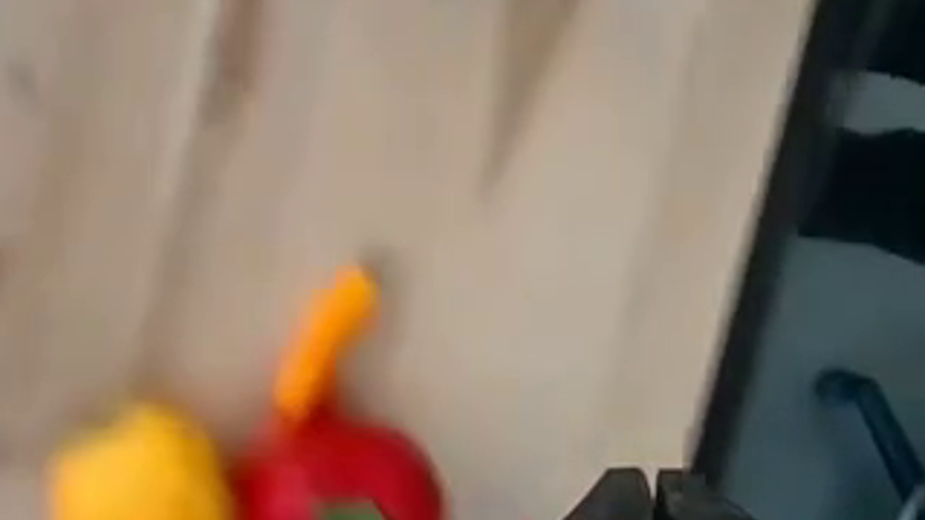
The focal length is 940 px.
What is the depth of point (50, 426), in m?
0.309
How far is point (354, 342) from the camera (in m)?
0.347
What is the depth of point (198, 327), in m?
0.324
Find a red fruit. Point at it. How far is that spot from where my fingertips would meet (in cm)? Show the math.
Where the fingertips would meet: at (660, 519), depth ≈ 11.0 cm
Red fruit: at (339, 486), depth ≈ 30.0 cm
Forward = object depth - fingertip depth = 30.0 - 11.0 = 19.0 cm
Right of the fingertips ≈ -8.5 cm
Down from the fingertips ≈ 2.3 cm
Distance = sqrt(forward^2 + right^2 + down^2) = sqrt(19.0^2 + (-8.5)^2 + 2.3^2) = 20.9 cm
